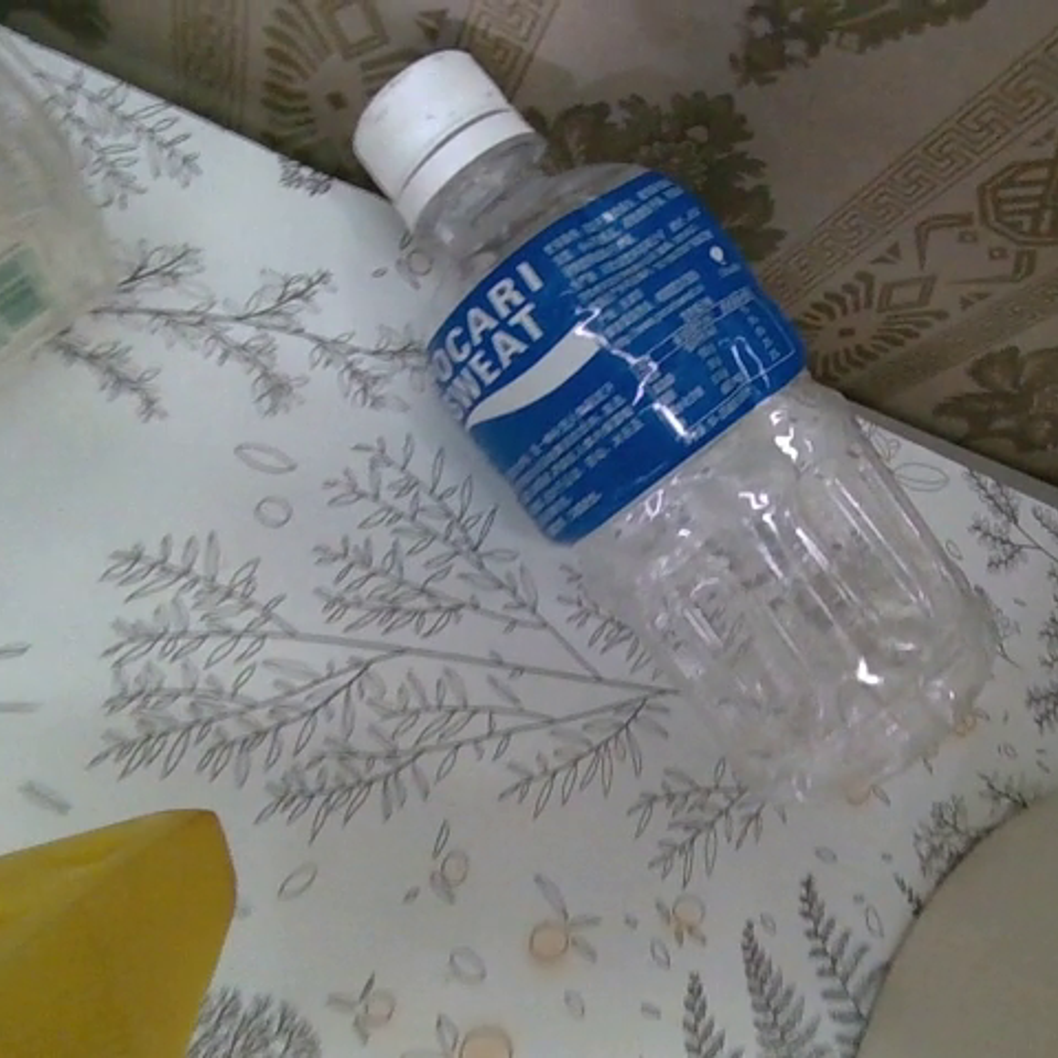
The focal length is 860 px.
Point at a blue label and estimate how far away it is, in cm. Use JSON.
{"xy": [618, 342], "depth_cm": 14.7}
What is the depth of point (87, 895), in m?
0.073
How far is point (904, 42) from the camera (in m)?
0.152
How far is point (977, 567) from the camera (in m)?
0.257
